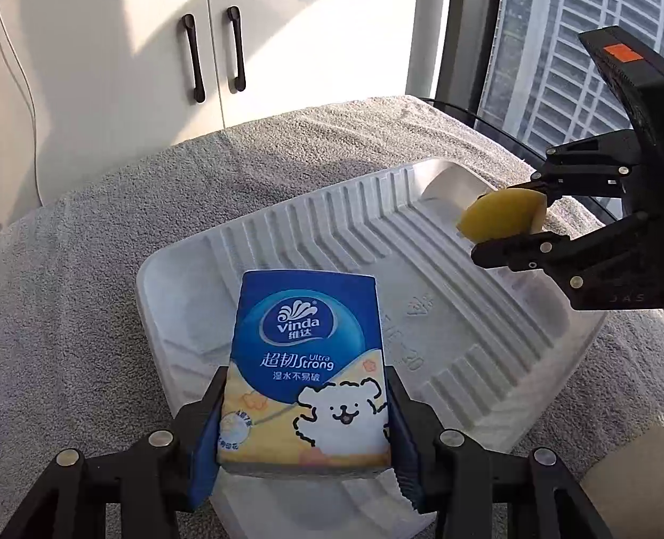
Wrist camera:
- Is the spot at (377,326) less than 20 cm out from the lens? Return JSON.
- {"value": true}
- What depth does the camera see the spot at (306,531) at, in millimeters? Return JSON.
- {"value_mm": 110}
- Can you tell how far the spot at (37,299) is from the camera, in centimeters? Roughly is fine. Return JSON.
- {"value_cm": 18}
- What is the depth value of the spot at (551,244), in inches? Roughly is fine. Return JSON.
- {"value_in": 6}
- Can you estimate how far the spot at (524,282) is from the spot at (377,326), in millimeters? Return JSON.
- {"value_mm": 174}
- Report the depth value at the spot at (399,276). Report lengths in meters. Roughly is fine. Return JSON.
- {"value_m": 0.22}
